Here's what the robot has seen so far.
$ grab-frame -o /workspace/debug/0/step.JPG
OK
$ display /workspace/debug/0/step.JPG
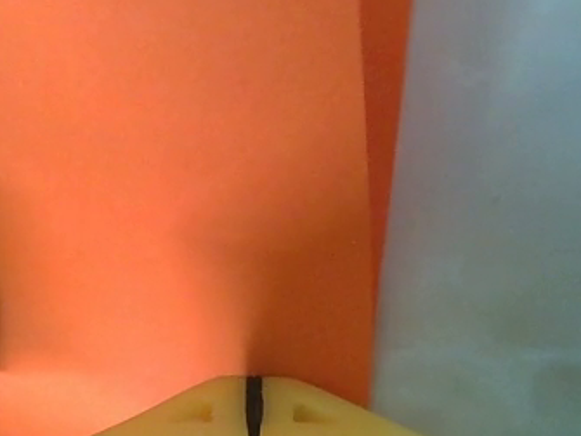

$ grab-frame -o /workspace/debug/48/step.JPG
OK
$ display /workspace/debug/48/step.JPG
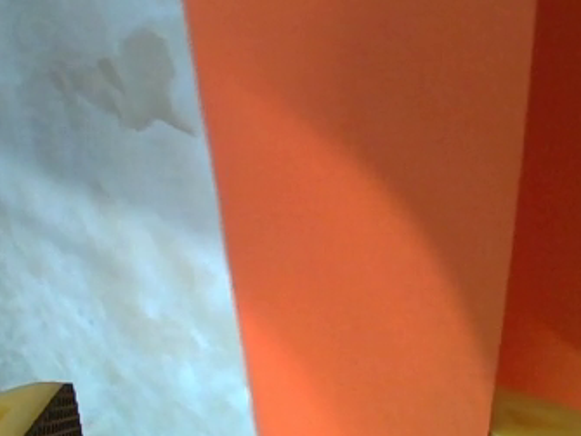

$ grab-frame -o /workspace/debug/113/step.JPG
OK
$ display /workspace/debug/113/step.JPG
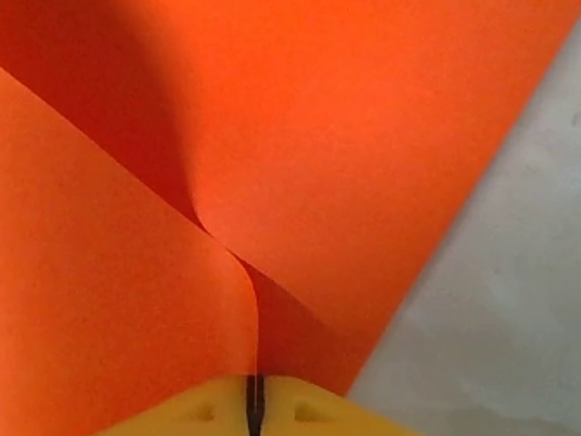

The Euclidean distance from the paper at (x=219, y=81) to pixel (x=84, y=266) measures 3.3 cm.
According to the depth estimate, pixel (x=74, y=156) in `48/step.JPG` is 22.7 cm from the camera.
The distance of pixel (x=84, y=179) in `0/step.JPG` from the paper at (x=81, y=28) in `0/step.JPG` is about 2.1 cm.
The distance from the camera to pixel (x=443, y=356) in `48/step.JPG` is 12.3 cm.
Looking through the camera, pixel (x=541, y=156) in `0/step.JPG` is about 7.6 cm away.
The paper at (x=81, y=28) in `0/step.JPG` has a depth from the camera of 8.7 cm.
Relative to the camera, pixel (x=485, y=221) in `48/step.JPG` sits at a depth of 10.6 cm.
